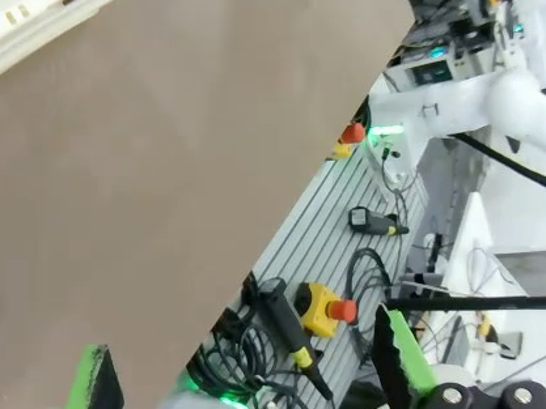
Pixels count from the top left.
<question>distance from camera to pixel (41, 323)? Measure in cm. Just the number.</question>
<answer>36.2</answer>
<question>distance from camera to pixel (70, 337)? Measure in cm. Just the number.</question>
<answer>38.2</answer>
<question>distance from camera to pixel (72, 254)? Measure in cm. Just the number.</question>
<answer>39.2</answer>
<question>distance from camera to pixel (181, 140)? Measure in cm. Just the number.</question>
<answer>49.6</answer>
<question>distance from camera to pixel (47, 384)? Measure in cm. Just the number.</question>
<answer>36.2</answer>
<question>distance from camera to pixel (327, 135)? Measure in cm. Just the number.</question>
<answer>71.6</answer>
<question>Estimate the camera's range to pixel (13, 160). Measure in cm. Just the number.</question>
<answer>35.3</answer>
